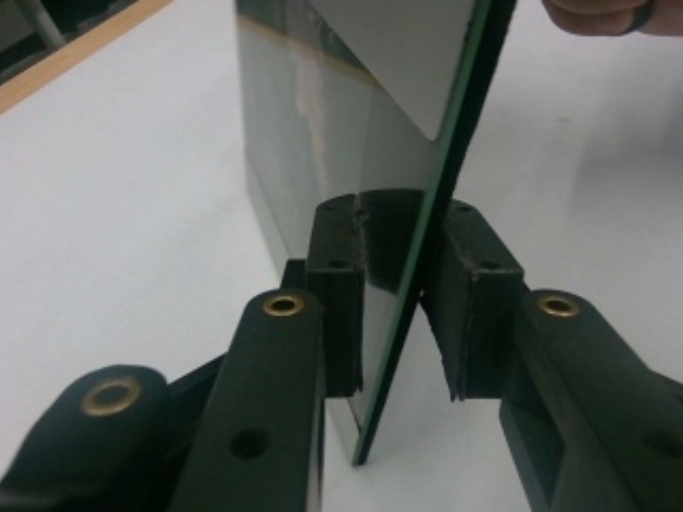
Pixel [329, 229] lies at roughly 10.1 cm from the camera.
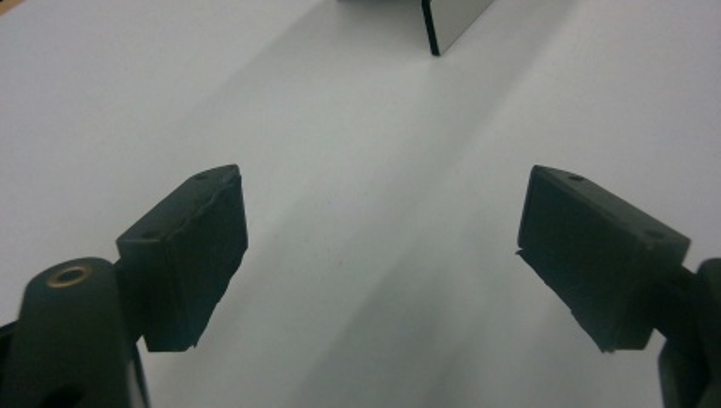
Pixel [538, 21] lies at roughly 19.9 cm from the camera.
